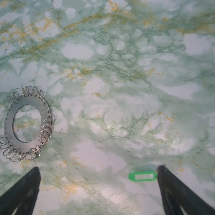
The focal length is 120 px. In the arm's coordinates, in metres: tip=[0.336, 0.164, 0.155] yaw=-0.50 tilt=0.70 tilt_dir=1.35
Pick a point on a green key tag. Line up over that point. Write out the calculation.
Green key tag: pixel (142, 176)
Going straight down, the gripper lands at: (113, 149)
Offset right in the image ≈ 0.048 m
Offset up in the image ≈ -0.039 m
Image right, in the arm's axes = (cos(yaw), sin(yaw)) = (cos(-0.50), sin(-0.50)) = (0.878, -0.479)
Image up, in the arm's axes = (-sin(yaw), cos(yaw)) = (0.479, 0.878)
Move = offset right * image right + offset up * image up = 0.048 * (0.878, -0.479) + (-0.039) * (0.479, 0.878) = (0.023, -0.057) m
Goal = tip + move = (0.336, 0.164) + (0.023, -0.057) = (0.359, 0.107) m
Length of the move = sqrt(0.023^2 + (-0.057)^2) = 0.061 m
Lined up before moving (within 0.02 m)? 0.061 >= 0.02, so no
